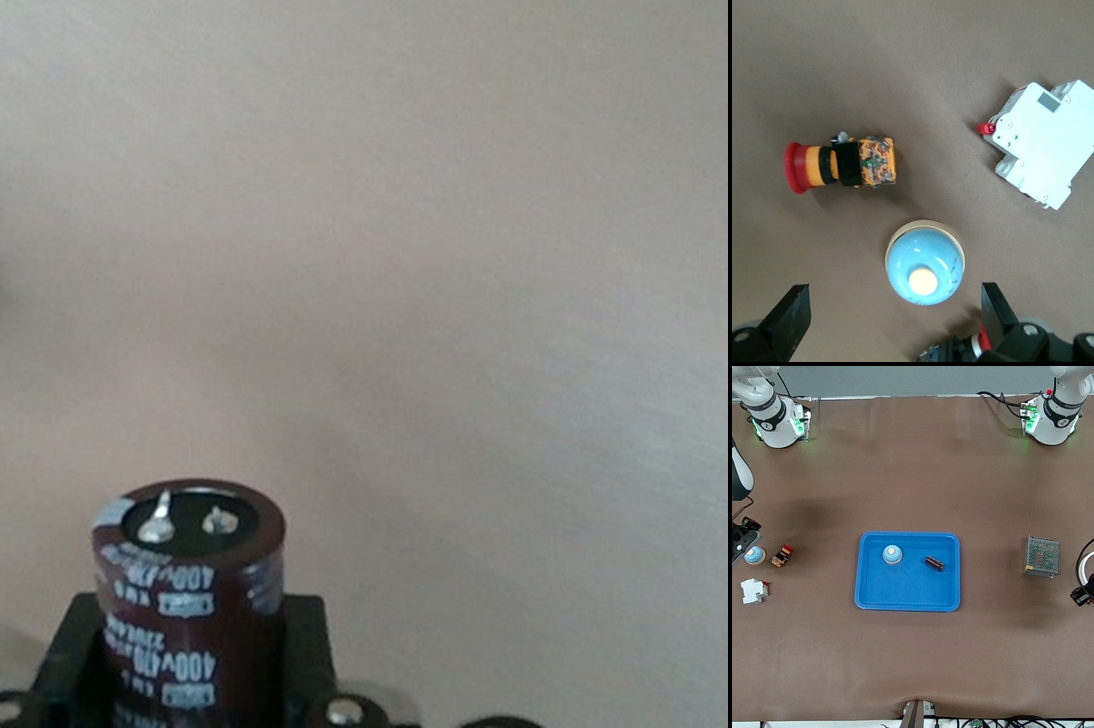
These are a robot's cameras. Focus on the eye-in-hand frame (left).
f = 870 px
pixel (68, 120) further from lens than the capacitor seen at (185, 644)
yes
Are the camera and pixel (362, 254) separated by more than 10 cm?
yes
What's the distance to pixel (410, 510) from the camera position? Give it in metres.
Roughly 0.276 m.
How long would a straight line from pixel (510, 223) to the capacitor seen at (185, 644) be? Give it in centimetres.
Approximately 17.1 cm.
